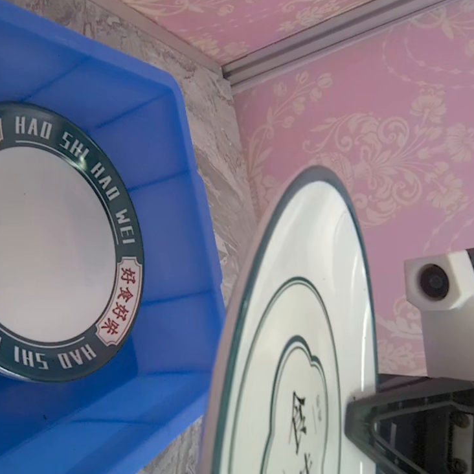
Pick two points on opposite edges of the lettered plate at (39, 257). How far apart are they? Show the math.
True span ≈ 17.6 cm
Opposite edges: (10, 103), (56, 381)
Apparent span = √((56 − 10)² + (381 − 103)²) = 282 px
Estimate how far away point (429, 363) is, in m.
0.272
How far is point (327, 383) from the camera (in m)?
0.180
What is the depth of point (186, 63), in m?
0.597
